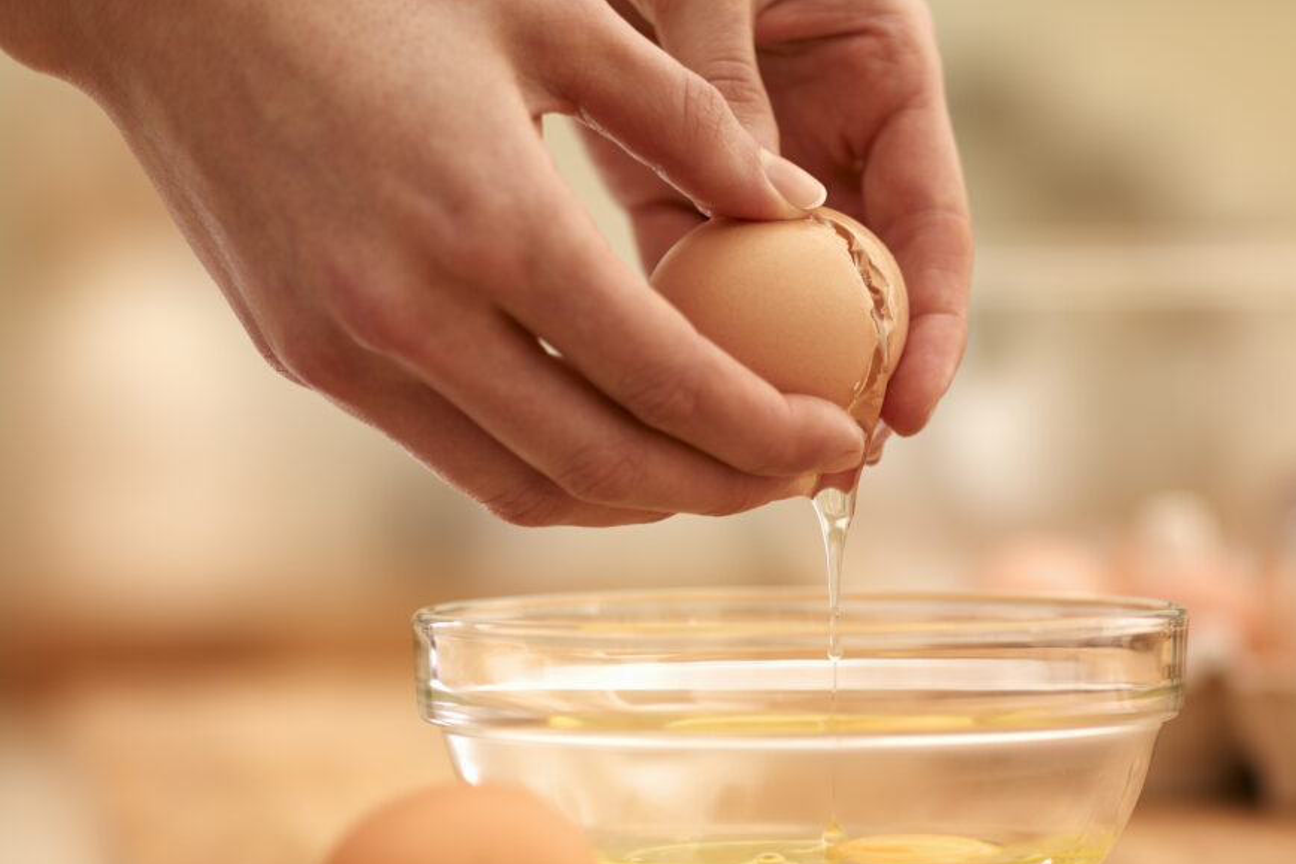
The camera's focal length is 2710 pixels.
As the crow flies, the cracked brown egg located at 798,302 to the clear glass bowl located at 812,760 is 0.082 metres.
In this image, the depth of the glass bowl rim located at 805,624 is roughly 0.549 metres.
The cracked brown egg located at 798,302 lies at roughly 0.485 metres from the camera.
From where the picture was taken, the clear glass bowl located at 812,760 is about 0.481 metres away.
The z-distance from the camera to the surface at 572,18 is 0.450 metres.
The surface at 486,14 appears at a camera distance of 0.446 metres.
